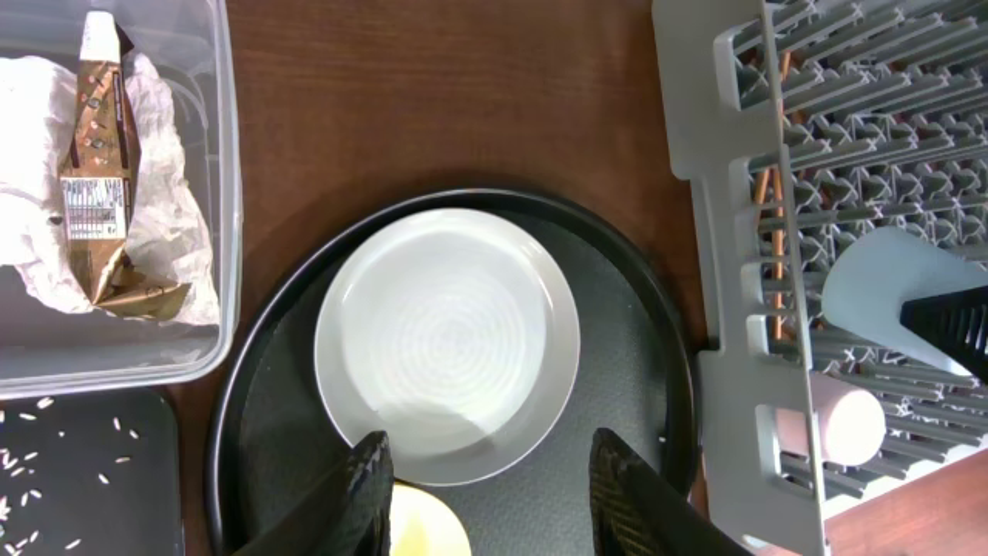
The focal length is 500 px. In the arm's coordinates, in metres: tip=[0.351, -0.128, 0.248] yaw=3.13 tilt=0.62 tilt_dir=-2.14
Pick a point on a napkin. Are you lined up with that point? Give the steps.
Napkin: pixel (33, 170)
Going straight down, the gripper lands at: (355, 349)
Error right in the picture ≈ -0.161 m
Error up in the picture ≈ 0.092 m
Picture right, in the arm's axes = (cos(yaw), sin(yaw)) = (cos(3.13), sin(3.13)) = (-1.000, 0.012)
Picture up, in the arm's axes = (-sin(yaw), cos(yaw)) = (-0.012, -1.000)
Move = error right × picture right + error up × picture up = -0.161 × (-1.000, 0.012) + 0.092 × (-0.012, -1.000) = (0.160, -0.094) m
Goal = tip + move = (0.351, -0.128) + (0.160, -0.094) = (0.511, -0.222) m
Distance to move = √(0.160² + (-0.094)²) = 0.186 m
Lined up (within 0.02 m)? 0.186 ≥ 0.02, so no
